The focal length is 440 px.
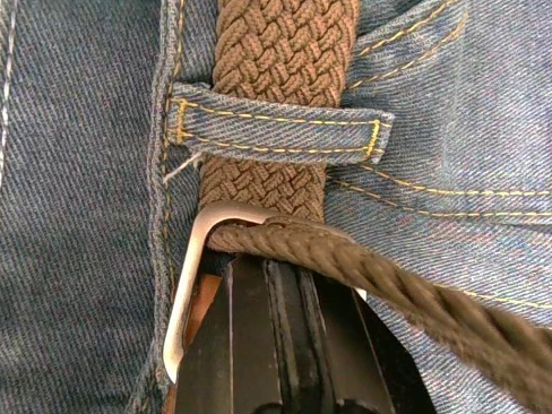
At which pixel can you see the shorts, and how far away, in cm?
(70, 179), 9.4 cm

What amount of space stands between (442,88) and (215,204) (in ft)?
0.217

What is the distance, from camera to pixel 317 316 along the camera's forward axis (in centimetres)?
6.6

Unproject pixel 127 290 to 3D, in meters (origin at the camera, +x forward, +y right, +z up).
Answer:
(0.094, -0.033, -0.018)

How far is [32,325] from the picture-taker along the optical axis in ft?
0.292

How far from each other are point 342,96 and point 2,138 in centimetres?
7.4

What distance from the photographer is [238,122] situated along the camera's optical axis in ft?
0.300

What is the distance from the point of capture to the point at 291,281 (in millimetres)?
75

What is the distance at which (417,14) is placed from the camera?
105 millimetres

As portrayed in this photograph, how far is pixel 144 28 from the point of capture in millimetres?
97

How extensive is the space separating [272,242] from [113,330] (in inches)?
1.64

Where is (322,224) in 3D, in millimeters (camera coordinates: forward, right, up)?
(92, 9, -4)

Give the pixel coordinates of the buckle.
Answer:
(192,281)

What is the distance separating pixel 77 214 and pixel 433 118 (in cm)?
8.8

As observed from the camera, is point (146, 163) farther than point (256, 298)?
Yes

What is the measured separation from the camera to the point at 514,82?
128 mm

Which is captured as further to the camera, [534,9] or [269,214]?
[534,9]

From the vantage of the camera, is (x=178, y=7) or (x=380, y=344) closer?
(x=380, y=344)

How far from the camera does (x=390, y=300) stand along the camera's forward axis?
0.212ft
